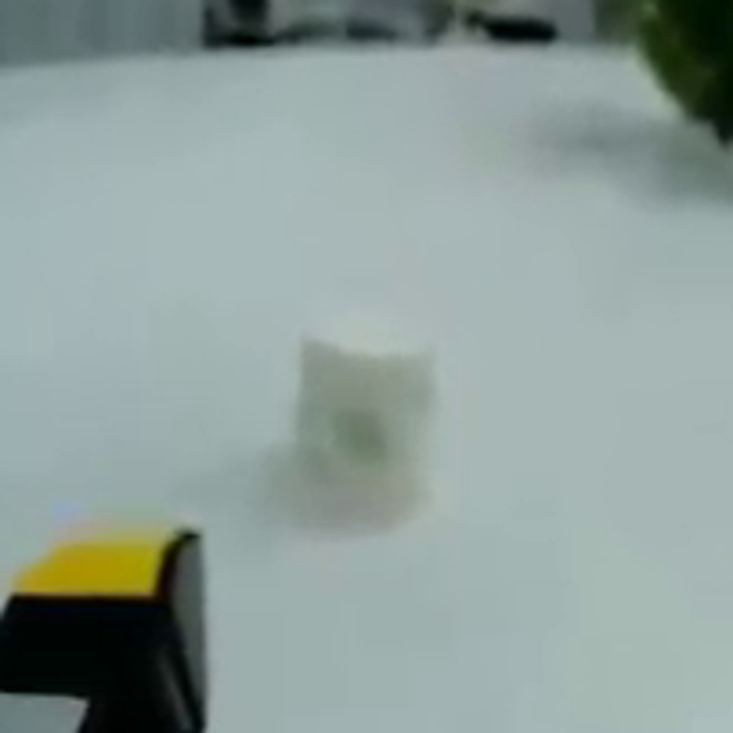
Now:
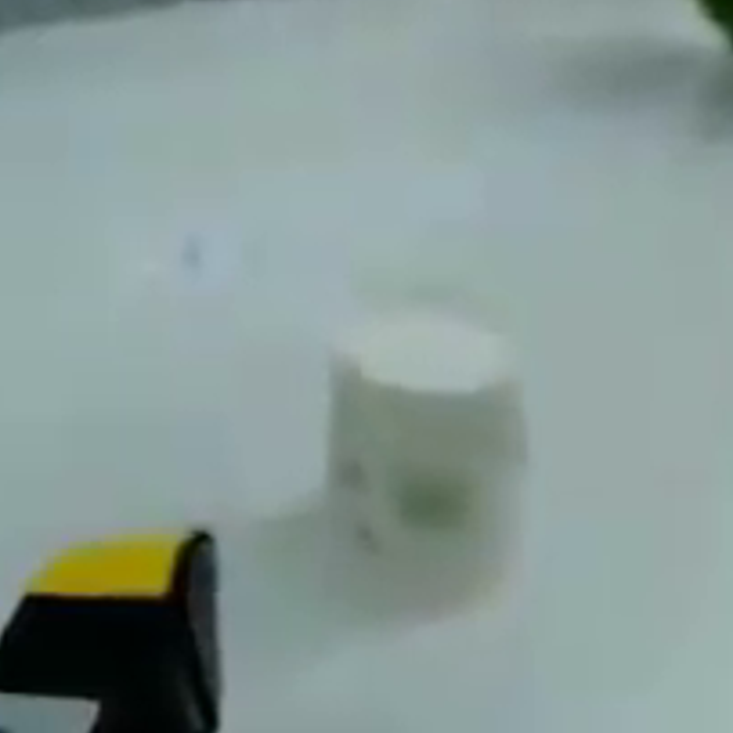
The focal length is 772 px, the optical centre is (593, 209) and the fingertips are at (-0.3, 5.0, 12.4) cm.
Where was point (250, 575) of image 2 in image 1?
[237, 571]
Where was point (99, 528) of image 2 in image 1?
[87, 526]
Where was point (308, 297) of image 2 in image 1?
[288, 318]
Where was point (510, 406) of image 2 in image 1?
[468, 427]
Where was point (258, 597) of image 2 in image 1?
[244, 592]
